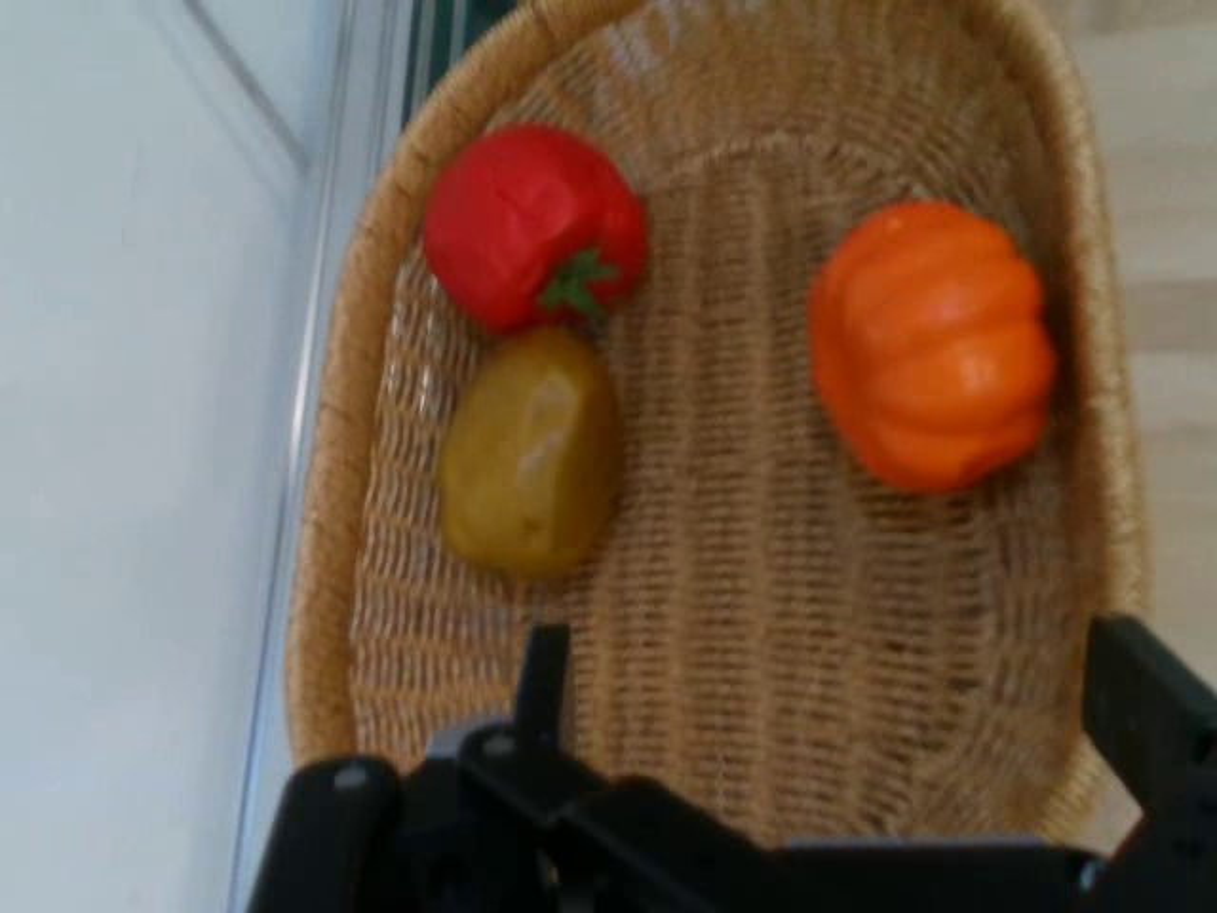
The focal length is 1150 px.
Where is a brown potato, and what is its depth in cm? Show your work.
Position in the image: (531, 449)
Endpoints: (528, 331), (528, 581)
Apparent span = 581 - 331 = 250 px
Actual span ≈ 8.9 cm
Depth = focal length * actual span / apparent span = 1150 * 8.9 / 250 = 40.9 cm
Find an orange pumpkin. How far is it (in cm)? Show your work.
Position in the image: (932, 345)
Endpoints: (901, 205), (960, 488)
Apparent span = sqrt((960 - 901)^2 + (488 - 205)^2) = 289 px
Actual span ≈ 8.2 cm
Depth = focal length * actual span / apparent span = 1150 * 8.2 / 289 = 32.6 cm
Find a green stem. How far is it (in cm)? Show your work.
Position in the image: (573, 282)
Endpoints: (571, 307), (596, 247)
Apparent span = sqrt((596 - 571)^2 + (307 - 247)^2) = 65 px
Actual span ≈ 2.5 cm
Depth = focal length * actual span / apparent span = 1150 * 2.5 / 65 = 44.2 cm
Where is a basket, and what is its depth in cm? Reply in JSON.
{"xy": [337, 550], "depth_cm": 40.1}
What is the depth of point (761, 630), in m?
0.381
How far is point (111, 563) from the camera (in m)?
0.506
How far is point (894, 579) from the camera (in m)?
0.365
